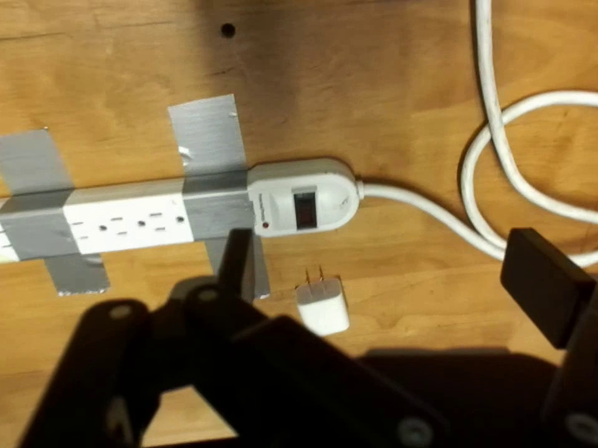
Operator: Would the spot at <572, 307> be farther from the viewpoint than the adapter at <324, 308>? True or false?
Robot: false
Operator: Does the spot at <462, 384> lie farther from the camera than the spot at <210, 419>? True or false?
Robot: false
Operator: Depth to the spot at <456, 331>, please.
Robot: Estimated at 45.5 cm.
